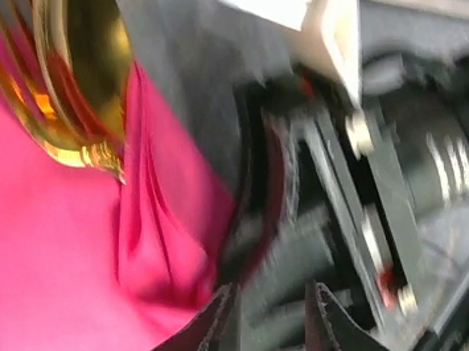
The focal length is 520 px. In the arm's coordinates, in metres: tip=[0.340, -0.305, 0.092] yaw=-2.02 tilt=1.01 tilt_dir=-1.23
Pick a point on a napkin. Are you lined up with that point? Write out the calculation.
Napkin: pixel (98, 265)
Where the gripper would land, going straight down: (118, 248)
Error right in the picture ≈ -0.008 m
Error up in the picture ≈ -0.006 m
Picture right, in the arm's axes = (cos(yaw), sin(yaw)) = (cos(-2.02), sin(-2.02)) = (-0.434, -0.901)
Picture up, in the arm's axes = (-sin(yaw), cos(yaw)) = (0.901, -0.434)
Move = error right × picture right + error up × picture up = -0.008 × (-0.434, -0.901) + (-0.006) × (0.901, -0.434) = (-0.002, 0.010) m
Goal = tip + move = (0.340, -0.305) + (-0.002, 0.010) = (0.338, -0.295) m
Length of the move = √((-0.002)² + 0.010²) = 0.010 m
Lined up (within 0.02 m)? 0.010 < 0.02, so yes
